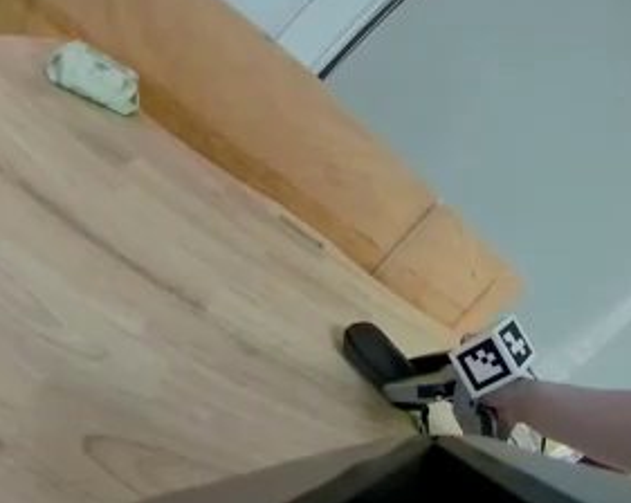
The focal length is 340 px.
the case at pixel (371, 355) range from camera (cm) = 46
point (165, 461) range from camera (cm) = 23
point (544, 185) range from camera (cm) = 97
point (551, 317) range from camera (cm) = 125
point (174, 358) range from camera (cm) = 31
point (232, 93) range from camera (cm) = 69
